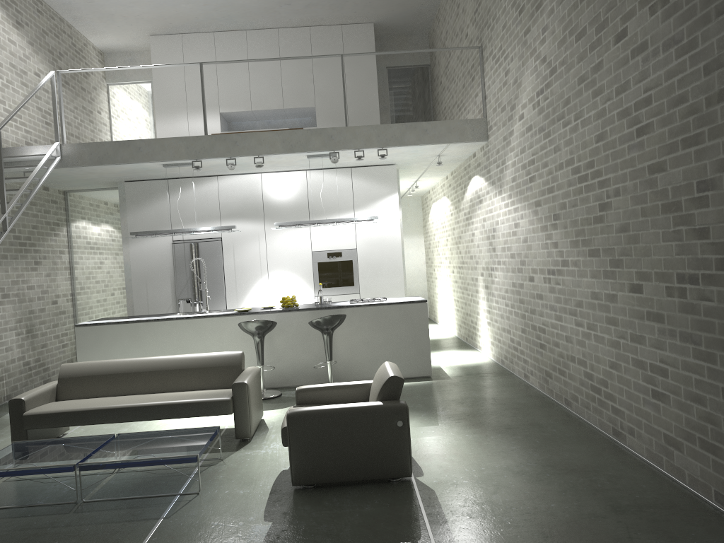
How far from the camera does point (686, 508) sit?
11.7 ft

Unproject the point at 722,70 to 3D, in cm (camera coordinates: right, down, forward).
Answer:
(186, -104, 323)

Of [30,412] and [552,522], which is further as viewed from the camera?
[30,412]

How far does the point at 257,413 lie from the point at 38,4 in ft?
25.9

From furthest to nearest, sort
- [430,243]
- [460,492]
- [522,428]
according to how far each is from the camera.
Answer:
[430,243]
[522,428]
[460,492]

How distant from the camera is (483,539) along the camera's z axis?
3.34 meters

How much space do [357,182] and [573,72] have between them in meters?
4.89

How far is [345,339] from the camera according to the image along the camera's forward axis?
7.88 m

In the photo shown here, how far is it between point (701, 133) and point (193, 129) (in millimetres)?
9909

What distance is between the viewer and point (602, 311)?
4.96 meters

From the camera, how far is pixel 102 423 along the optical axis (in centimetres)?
543

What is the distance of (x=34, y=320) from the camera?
9.01 m

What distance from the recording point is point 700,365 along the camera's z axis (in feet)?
11.9

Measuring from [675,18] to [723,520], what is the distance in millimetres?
2824

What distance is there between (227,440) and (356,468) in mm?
1806

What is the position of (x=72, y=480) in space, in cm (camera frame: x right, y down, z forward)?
(-222, 160, 480)

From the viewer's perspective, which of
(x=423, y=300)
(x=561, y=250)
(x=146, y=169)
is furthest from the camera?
(x=146, y=169)

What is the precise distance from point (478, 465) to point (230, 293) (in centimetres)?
603

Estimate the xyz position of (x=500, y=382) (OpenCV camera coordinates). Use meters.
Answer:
(1.63, 1.30, 7.34)

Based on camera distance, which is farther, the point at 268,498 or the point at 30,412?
the point at 30,412

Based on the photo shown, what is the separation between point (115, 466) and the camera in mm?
4288

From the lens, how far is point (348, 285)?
9.76m

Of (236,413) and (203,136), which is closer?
(236,413)
